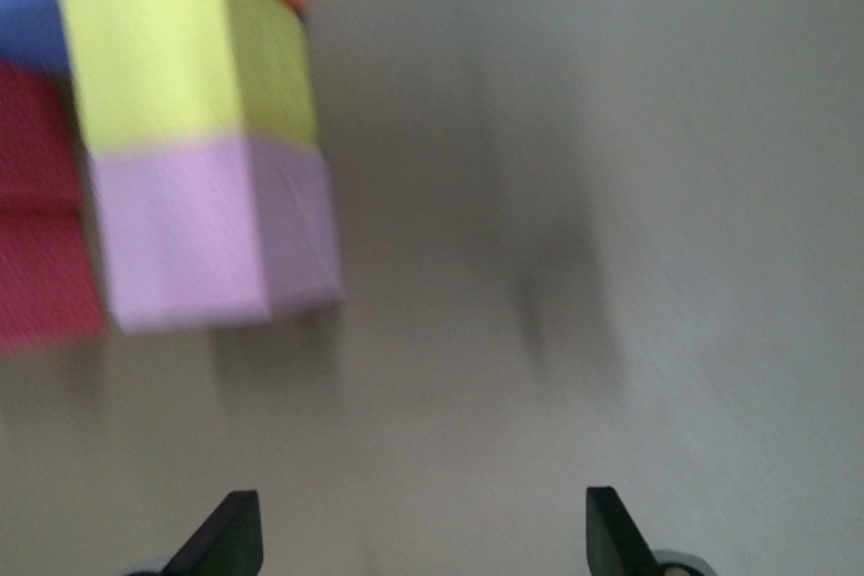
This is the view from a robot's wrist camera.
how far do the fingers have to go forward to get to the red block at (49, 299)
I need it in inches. Estimated 3.5 inches.
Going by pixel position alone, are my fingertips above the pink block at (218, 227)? No.
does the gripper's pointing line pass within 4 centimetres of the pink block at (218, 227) No.
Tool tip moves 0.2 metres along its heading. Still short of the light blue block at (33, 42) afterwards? No.
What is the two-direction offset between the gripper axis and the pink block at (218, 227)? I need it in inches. You'd move 2.5 inches left and 3.1 inches up.
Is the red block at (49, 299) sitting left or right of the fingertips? Confirmed: left.
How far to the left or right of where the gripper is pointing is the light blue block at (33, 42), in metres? About 0.171 metres left, I think.
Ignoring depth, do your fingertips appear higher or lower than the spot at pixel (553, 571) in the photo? In the photo, the fingertips appear higher than the spot at pixel (553, 571).
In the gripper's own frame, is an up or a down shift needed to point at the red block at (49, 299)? You'd move up.
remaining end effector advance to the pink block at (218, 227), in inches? Roughly 0.7 inches.
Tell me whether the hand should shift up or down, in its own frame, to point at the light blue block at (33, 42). It's up.
